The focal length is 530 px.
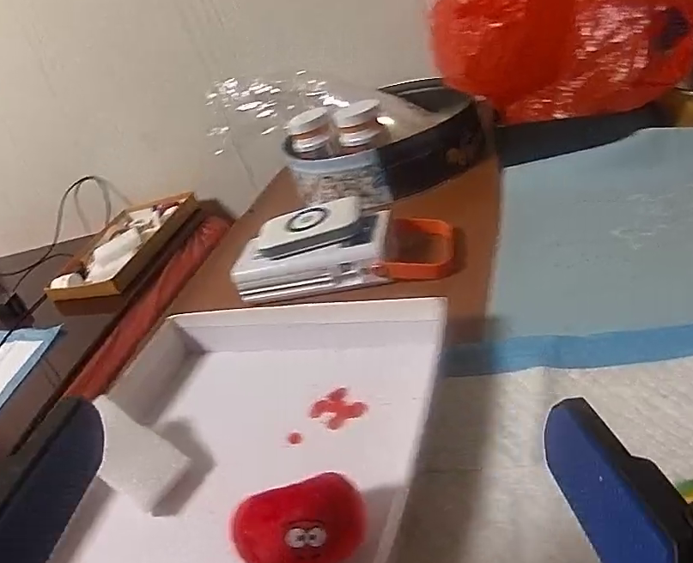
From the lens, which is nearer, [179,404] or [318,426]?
[318,426]

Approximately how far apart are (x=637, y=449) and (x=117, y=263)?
82.1 cm

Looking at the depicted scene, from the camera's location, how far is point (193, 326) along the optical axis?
0.453 metres

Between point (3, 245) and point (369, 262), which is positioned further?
point (3, 245)

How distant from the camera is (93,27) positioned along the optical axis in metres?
0.833

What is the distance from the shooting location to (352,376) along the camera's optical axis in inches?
14.99

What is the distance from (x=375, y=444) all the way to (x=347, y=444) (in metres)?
0.019

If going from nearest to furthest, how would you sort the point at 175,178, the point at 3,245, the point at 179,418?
the point at 179,418 → the point at 175,178 → the point at 3,245

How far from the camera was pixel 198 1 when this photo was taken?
29.93 inches

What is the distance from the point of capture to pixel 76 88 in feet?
3.043

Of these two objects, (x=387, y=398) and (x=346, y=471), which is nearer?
(x=346, y=471)

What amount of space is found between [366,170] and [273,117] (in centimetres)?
26.4

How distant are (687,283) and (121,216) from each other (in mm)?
1025

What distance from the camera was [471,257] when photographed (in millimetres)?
455

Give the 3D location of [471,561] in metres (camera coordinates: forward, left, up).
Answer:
(0.238, -0.064, -0.143)

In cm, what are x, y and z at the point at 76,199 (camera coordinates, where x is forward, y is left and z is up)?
(111.7, 63.2, 18.6)

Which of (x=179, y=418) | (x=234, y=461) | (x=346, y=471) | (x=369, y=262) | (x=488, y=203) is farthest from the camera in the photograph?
(x=488, y=203)

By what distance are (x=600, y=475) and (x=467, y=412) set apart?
241 mm

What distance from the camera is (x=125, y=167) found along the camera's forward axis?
1.018 meters

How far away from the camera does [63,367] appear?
2.179ft

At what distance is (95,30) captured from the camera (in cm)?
83.6

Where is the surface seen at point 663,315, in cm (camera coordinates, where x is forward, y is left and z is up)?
(31.8, -21.9, -2.7)

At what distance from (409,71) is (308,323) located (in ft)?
1.664
